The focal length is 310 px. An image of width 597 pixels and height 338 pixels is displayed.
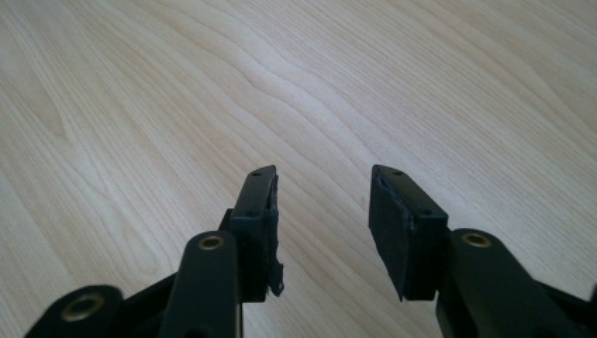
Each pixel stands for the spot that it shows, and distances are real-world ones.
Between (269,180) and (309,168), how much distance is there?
0.268ft

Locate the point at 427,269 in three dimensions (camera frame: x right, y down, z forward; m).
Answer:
(0.031, 0.024, 0.073)

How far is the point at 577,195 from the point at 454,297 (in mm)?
151

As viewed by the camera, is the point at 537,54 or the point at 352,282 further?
the point at 537,54

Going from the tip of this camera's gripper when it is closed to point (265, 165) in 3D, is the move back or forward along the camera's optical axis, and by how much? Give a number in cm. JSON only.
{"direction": "forward", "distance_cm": 6.3}

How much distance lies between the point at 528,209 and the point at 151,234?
201 millimetres

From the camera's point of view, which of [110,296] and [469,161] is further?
[469,161]

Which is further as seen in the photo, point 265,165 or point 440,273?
point 265,165

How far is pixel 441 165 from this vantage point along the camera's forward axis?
0.556 ft

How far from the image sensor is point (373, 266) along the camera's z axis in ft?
0.509

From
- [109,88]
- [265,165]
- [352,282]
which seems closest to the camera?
[352,282]

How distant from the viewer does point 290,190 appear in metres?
0.170

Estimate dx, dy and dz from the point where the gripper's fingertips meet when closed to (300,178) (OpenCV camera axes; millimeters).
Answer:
(-7, -1, 59)

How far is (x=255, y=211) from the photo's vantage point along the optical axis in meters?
0.076

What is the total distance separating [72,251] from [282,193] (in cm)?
11.8

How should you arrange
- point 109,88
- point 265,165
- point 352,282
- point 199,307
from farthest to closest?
1. point 109,88
2. point 265,165
3. point 352,282
4. point 199,307

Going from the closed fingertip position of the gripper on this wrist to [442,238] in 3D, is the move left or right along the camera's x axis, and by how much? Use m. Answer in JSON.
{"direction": "right", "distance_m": 0.025}

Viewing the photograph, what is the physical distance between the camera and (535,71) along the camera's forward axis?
184 mm

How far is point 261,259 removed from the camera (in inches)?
2.97

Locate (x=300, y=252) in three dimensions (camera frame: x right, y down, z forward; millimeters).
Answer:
(1, 44, 159)

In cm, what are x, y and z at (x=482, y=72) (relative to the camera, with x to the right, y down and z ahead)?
(11.3, -5.9, 18.6)

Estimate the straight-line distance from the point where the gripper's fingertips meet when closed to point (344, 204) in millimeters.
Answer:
57

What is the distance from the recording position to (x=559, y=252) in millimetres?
152

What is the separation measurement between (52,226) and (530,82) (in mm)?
289

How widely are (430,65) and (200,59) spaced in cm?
14.6

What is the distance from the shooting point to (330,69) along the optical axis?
192 mm

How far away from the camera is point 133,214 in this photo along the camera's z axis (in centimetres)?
16.9
